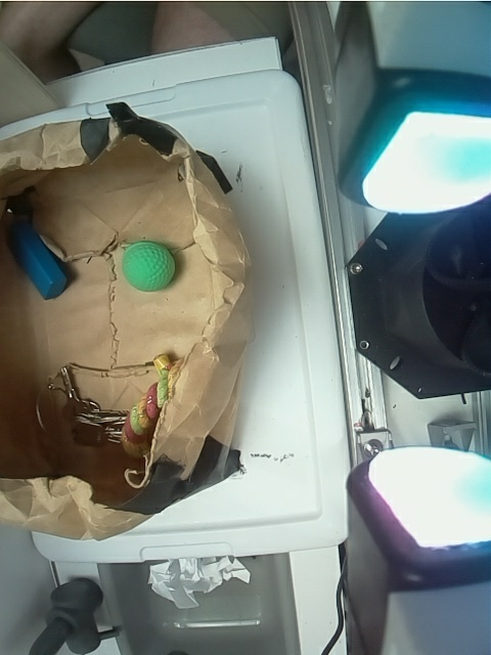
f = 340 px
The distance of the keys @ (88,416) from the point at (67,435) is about 27 mm.
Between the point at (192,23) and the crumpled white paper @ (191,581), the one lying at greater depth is the point at (192,23).
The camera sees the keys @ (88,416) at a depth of 292 mm.
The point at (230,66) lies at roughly 277 mm from the camera.
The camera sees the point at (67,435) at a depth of 293 mm.
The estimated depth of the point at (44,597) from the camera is 298 mm.
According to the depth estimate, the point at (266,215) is 280 mm from the camera.
